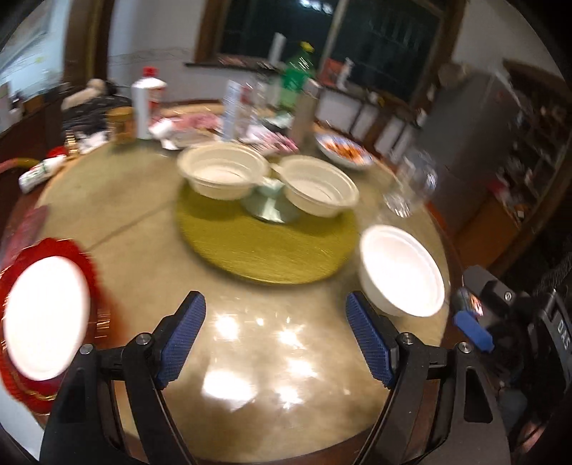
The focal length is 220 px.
the spot at pixel <416, 78> distance from lens = 49.6 inches
Euclidean distance the spot at pixel <338, 255> to the spot at pixel <295, 313> = 4.6 inches
range delta the spot at pixel <243, 163> minus the spot at pixel <338, 255> = 2.5 inches
depth reading for the spot at pixel <404, 170> = 16.0 inches
